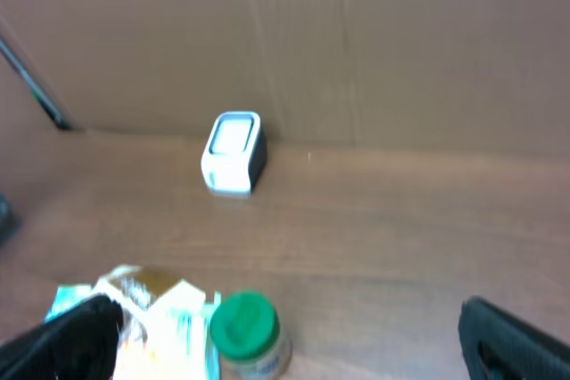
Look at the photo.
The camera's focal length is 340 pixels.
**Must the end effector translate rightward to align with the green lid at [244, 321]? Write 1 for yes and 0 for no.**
0

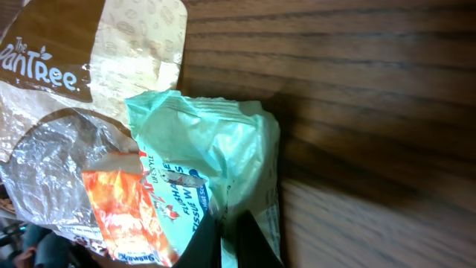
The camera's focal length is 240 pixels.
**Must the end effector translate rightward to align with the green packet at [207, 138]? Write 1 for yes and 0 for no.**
0

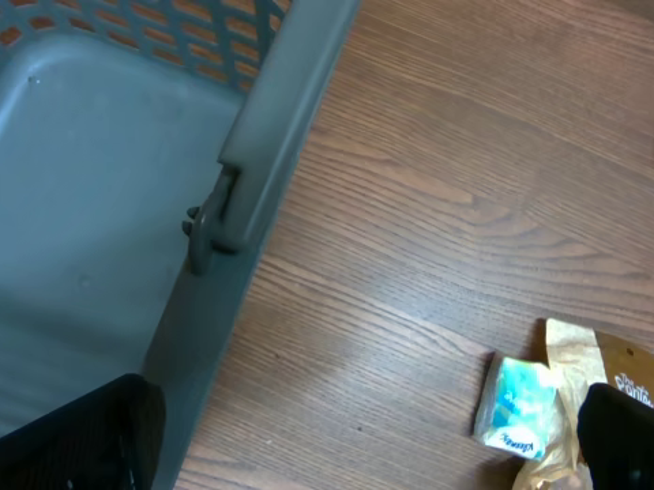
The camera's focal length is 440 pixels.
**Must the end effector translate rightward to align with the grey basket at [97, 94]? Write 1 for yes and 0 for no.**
0

